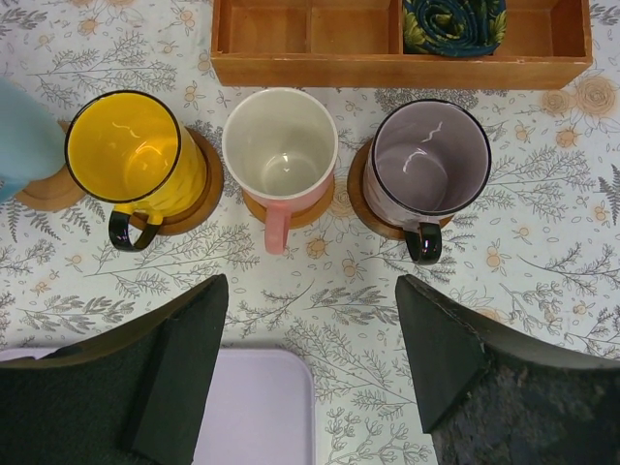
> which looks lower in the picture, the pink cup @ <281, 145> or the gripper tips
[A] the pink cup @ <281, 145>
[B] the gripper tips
[B] the gripper tips
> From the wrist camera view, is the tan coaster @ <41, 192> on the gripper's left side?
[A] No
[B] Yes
[B] Yes
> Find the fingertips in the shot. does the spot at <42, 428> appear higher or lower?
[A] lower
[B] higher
[A] lower
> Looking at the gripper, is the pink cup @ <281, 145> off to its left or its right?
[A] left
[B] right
[A] left
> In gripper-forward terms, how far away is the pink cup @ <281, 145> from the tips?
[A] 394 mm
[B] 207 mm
[B] 207 mm
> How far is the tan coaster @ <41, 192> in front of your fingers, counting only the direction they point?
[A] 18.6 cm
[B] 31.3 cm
[A] 18.6 cm
